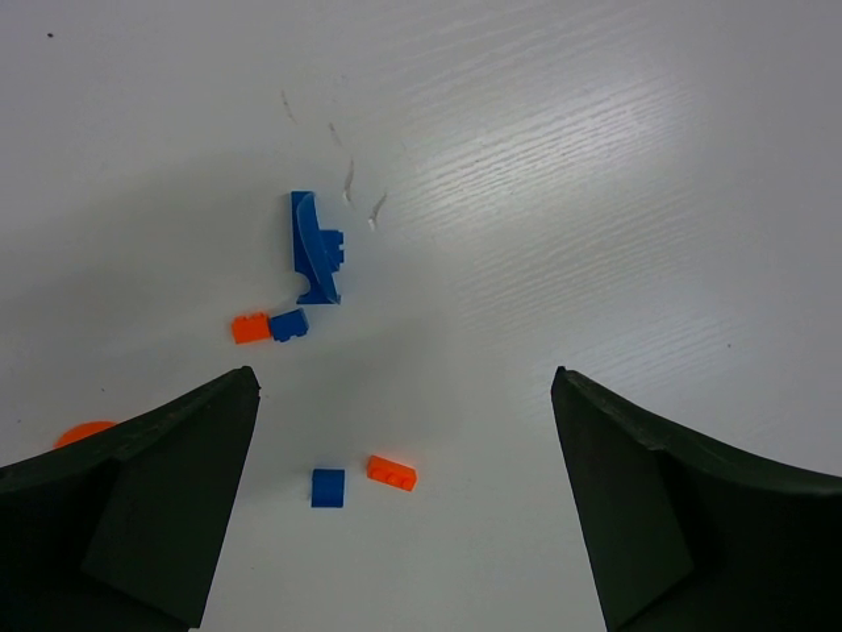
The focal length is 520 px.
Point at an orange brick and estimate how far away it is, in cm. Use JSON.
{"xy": [384, 470], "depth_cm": 25.2}
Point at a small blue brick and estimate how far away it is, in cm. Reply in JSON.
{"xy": [329, 481], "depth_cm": 25.2}
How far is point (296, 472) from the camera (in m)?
0.253
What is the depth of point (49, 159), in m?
0.210
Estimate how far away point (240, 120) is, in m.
0.216
